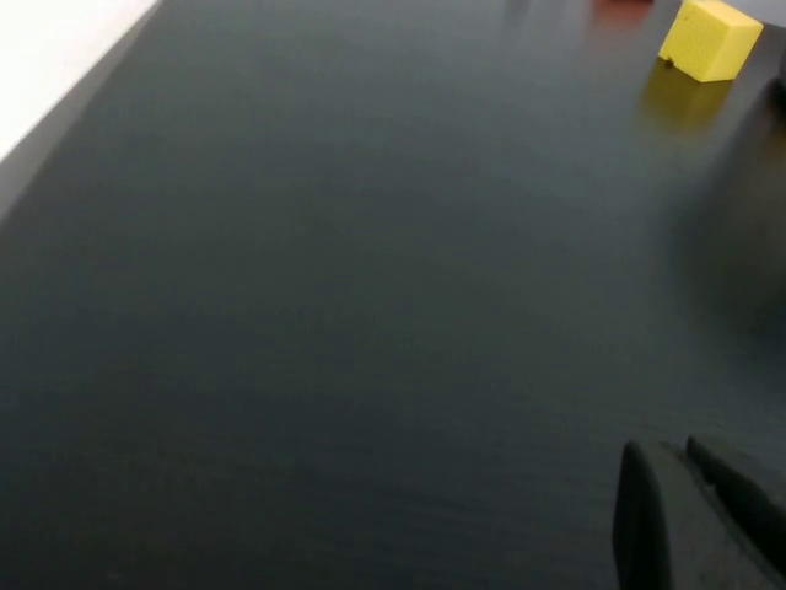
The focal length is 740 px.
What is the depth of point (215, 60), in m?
0.321
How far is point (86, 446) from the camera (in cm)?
16.3
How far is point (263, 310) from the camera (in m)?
0.209
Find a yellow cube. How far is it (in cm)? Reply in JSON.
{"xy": [711, 37], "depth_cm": 43.3}
